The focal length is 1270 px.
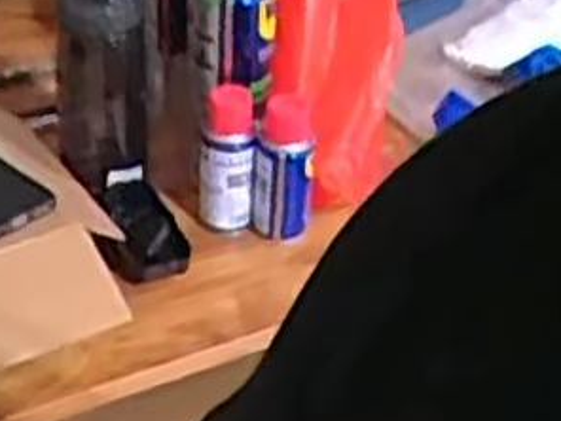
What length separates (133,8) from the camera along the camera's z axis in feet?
3.26

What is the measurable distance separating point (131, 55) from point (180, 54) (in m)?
0.04

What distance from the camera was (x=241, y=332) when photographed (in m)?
0.96

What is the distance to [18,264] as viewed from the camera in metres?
0.87

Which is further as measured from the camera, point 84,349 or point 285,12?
point 285,12

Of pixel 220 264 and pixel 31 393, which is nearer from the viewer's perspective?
pixel 31 393

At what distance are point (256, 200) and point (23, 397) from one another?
0.25 m

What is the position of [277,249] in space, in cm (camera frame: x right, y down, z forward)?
(-0.3, 3.1, 102.0)

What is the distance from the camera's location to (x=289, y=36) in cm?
101.3

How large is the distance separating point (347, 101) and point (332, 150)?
4.2cm

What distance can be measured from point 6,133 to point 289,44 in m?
0.24

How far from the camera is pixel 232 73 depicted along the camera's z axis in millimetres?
985

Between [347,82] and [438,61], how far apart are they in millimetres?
254

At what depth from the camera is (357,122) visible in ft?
3.44

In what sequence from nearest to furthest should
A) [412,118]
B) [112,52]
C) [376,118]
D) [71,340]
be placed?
[71,340] → [112,52] → [376,118] → [412,118]

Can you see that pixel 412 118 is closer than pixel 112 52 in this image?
No

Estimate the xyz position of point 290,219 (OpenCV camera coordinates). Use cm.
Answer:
(0.8, 0.7, 103.2)

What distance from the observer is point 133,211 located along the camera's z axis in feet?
3.50

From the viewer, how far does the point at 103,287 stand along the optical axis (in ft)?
2.90

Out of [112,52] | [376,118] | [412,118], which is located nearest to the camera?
[112,52]

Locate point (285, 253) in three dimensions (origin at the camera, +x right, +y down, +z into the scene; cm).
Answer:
(0.3, 3.4, 102.1)

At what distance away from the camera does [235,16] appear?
3.216 ft

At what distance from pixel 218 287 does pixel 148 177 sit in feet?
0.41
